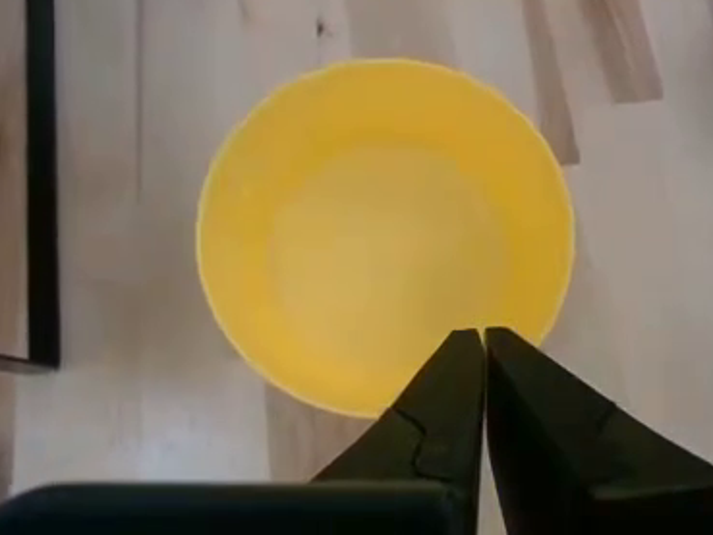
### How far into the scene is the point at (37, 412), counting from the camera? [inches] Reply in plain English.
It's about 9 in away.

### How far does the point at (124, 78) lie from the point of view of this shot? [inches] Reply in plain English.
Its depth is about 10 in.

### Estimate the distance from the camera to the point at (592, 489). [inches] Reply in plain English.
The depth is 2 in.

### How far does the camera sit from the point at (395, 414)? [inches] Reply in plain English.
The camera is 3 in from the point at (395, 414).

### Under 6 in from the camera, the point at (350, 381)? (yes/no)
No.

